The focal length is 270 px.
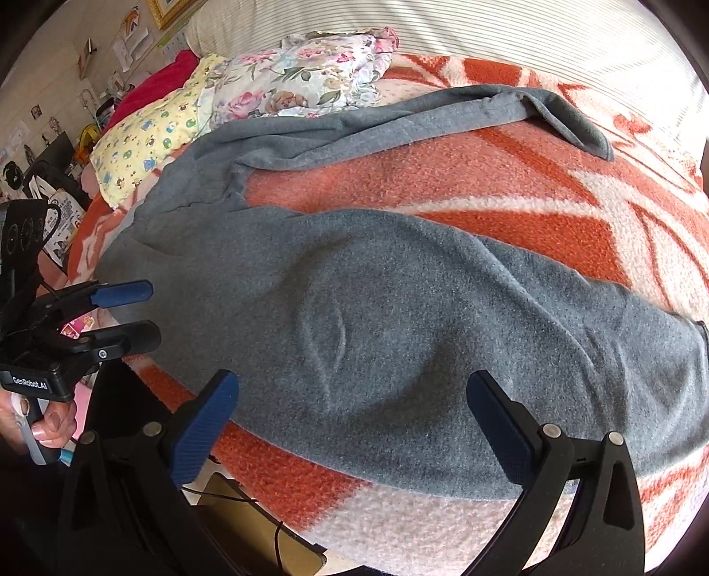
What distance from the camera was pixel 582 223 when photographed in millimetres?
186

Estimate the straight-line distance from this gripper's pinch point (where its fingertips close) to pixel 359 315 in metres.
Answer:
0.06

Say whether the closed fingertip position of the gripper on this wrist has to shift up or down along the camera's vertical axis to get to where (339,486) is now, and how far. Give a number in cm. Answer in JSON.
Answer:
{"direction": "down", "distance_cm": 8.2}

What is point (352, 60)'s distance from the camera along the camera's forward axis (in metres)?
0.40

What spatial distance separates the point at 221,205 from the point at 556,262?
15.00 inches

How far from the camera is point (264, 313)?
219mm

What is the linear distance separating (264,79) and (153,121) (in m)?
0.32

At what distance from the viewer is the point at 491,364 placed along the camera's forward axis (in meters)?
0.14

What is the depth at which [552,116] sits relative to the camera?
234 millimetres

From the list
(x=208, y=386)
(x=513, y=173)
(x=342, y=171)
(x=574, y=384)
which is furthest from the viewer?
(x=342, y=171)

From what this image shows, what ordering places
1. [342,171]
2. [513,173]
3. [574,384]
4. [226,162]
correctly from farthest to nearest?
[226,162] → [342,171] → [513,173] → [574,384]

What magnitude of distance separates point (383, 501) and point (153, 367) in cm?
28.4

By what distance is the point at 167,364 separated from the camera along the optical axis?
0.23 metres

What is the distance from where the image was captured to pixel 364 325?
0.18 meters

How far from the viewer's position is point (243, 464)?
16.6 cm

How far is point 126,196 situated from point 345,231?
2.142 ft

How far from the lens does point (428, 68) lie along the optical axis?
40.2 cm

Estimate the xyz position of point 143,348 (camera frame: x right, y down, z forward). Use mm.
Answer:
(-122, 32, 123)

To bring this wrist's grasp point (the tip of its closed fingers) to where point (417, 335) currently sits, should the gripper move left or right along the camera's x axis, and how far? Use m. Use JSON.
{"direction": "right", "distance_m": 0.040}

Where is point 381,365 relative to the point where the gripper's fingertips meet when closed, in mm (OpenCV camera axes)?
(17, 8, 35)

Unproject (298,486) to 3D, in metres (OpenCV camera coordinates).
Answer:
(-0.035, 0.126, 0.144)

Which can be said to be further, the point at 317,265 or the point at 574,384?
the point at 317,265

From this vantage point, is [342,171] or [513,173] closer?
[513,173]

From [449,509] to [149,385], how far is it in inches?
12.89

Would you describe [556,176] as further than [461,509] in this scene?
Yes

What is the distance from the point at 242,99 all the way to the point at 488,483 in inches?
27.94

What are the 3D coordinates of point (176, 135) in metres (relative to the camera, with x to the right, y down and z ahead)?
(-0.437, -0.392, 0.489)
